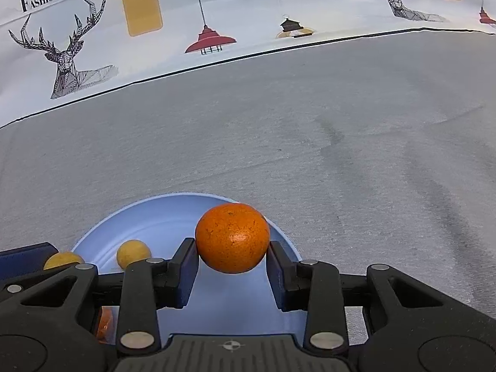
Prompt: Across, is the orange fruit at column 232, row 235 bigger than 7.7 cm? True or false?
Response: False

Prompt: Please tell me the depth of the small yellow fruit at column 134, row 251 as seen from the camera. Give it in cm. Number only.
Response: 23.8

